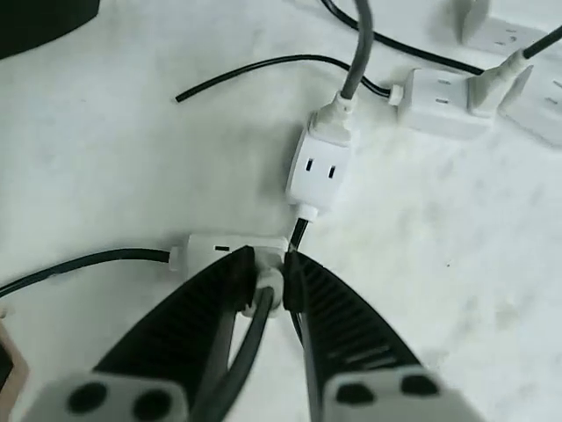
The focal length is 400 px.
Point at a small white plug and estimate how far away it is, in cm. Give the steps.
Pixel: (322, 156)
Endpoints: (297, 147), (347, 164)
Apparent size = sqrt((347 - 297)^2 + (164 - 147)^2) = 53 px
True size: about 2.7 cm
Depth = focal length * true size / apparent size = 400 * 2.7 / 53 = 20.4 cm
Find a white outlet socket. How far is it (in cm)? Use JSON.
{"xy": [502, 26], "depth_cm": 22.2}
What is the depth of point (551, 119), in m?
0.214
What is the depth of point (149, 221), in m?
0.206
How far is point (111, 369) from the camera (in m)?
0.079
